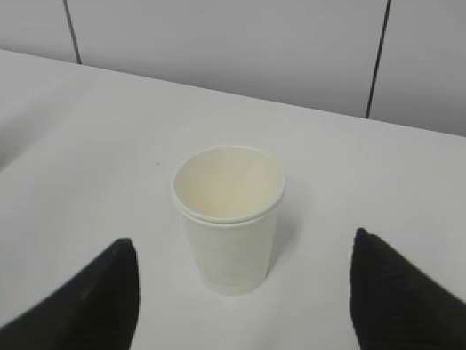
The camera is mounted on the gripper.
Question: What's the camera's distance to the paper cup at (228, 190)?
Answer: 319 millimeters

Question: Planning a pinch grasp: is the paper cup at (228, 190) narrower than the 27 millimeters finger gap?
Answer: No

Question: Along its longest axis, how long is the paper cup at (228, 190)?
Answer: 100 millimeters

